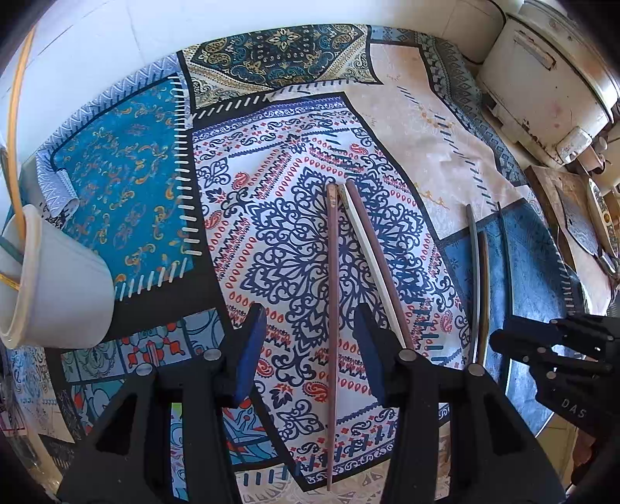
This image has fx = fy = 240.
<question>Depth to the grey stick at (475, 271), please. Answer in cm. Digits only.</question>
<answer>17.0</answer>
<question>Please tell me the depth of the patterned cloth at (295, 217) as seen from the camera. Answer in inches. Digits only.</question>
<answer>6.9</answer>
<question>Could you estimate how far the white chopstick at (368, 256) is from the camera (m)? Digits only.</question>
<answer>0.166</answer>
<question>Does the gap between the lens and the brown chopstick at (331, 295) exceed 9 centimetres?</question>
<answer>yes</answer>
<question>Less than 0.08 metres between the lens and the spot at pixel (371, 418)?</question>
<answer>no</answer>
